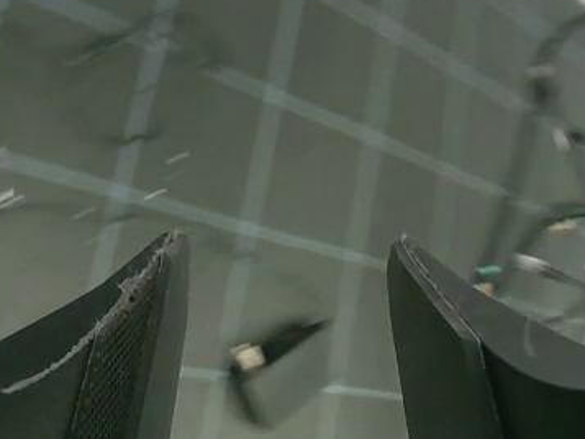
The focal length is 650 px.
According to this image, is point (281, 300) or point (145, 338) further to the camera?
point (281, 300)

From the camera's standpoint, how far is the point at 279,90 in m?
0.506

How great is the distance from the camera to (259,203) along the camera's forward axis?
49.2 cm

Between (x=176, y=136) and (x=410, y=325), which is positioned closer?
(x=410, y=325)

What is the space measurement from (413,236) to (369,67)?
158 mm

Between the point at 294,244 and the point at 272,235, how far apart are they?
0.022m

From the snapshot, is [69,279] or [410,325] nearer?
[410,325]

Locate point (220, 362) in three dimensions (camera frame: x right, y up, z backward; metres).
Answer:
(-0.051, -0.102, -0.467)

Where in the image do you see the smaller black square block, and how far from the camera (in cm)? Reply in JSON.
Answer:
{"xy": [287, 374], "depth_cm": 46.5}

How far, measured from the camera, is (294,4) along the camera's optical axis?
518 millimetres

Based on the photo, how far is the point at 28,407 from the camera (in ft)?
0.206

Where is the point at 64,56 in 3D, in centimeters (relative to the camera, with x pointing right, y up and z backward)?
(-14.6, 10.4, -40.6)

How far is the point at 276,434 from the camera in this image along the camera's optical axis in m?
0.493

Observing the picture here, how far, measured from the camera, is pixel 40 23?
39.8cm

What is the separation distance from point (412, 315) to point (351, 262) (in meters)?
0.424

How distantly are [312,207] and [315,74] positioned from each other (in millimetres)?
110

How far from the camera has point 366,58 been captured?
56.3 centimetres

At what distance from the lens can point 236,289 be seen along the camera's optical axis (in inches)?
18.81
